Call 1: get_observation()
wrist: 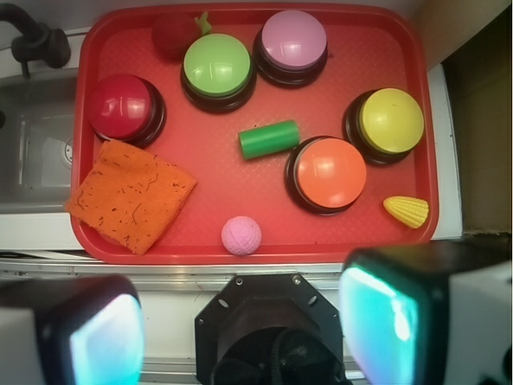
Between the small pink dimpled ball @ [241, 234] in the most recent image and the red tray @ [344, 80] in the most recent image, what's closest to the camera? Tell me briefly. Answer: The small pink dimpled ball sits closer.
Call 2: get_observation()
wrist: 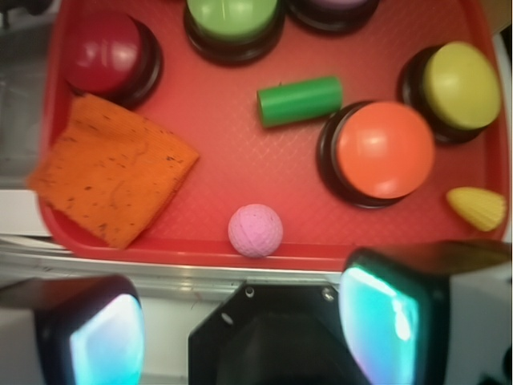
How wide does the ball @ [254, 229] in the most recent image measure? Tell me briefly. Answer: 1.5in wide.
